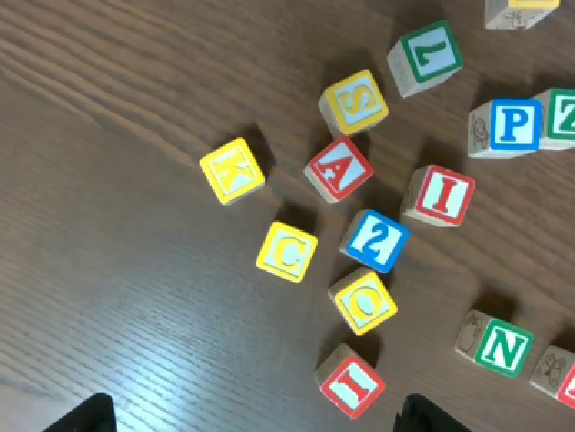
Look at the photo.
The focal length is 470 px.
Looking at the blue-lettered cube at <374, 241> and the green-R wooden cube at <571, 105>, the one lying closer to the gripper's fingertips is the blue-lettered cube.
Best lateral move for the gripper to clear the yellow block at <231, 169>: right.
The way the yellow block at <231, 169> must go, vertically in the frame, to land at the blue-lettered cube at <374, 241> is down.
